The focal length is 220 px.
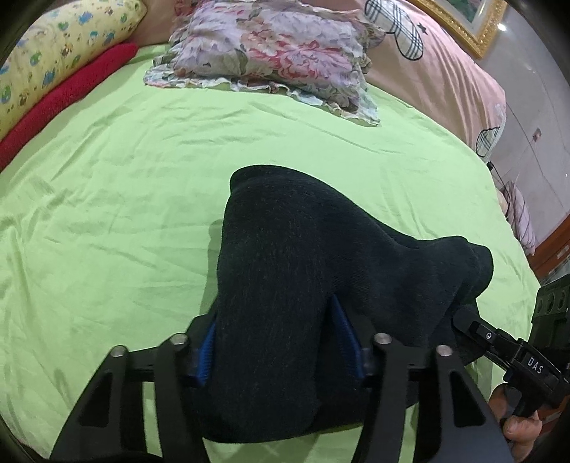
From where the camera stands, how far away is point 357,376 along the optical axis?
0.061 meters

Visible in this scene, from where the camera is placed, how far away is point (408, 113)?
0.428 metres

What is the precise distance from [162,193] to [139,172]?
40 mm

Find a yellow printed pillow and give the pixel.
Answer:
(53, 53)

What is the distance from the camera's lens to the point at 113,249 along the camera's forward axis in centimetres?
13.1

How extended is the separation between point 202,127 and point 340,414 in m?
0.291

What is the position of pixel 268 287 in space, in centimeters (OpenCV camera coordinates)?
(-0.5, 2.1, 9.5)

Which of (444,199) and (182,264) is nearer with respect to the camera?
(182,264)

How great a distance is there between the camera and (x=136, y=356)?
6.4 cm

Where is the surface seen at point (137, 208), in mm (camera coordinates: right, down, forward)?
(-119, -26, 154)

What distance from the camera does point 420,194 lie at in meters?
0.286

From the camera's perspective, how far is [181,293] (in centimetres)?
13.5

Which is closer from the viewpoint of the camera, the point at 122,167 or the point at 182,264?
the point at 182,264

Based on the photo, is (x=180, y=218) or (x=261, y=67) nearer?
(x=180, y=218)

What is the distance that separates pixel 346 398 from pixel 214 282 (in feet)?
0.366

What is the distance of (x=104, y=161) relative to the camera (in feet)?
0.539

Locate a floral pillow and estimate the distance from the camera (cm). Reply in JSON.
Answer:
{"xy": [270, 53], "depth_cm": 27.5}

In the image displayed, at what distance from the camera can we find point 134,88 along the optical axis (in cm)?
24.5

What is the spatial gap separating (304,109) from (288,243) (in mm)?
309

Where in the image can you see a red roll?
(64,96)

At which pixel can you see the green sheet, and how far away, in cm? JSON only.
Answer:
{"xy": [107, 220], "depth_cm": 13.9}
